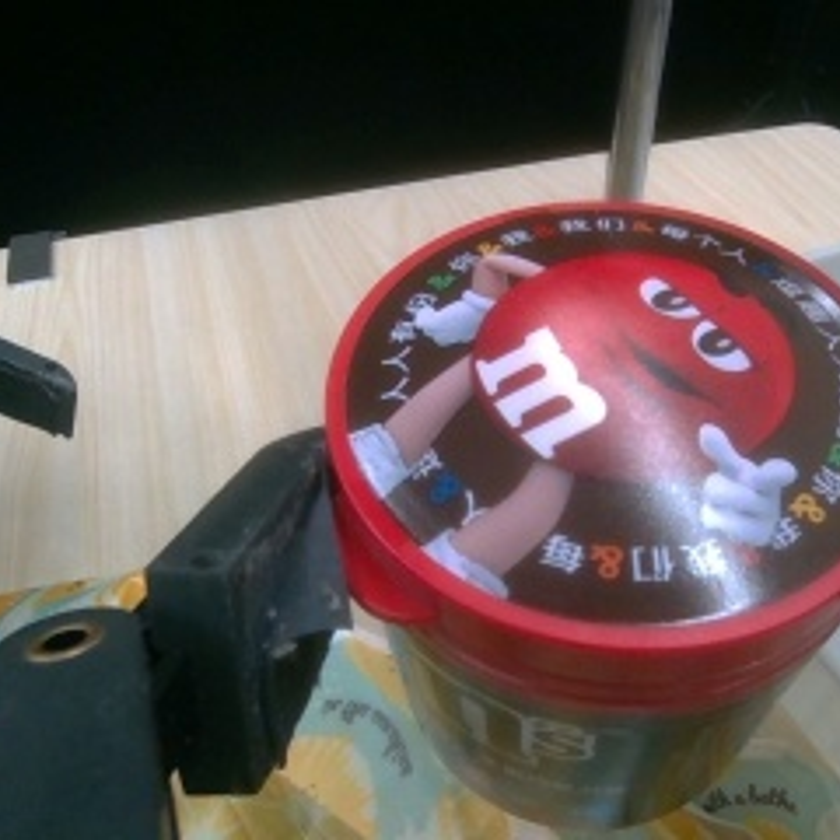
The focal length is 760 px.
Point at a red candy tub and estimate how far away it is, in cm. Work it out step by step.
Pixel: (624, 449)
Edge pixels: (361, 305), (806, 656)
Span in the image = √((806 - 361)² + (656 - 305)²) = 567 px
True span ≈ 6.4 cm
Depth = focal length · true span / span in the image = 760 · 6.4 / 567 = 8.6 cm
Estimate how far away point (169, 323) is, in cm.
38.0
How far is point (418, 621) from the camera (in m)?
0.076
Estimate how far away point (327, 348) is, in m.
0.372
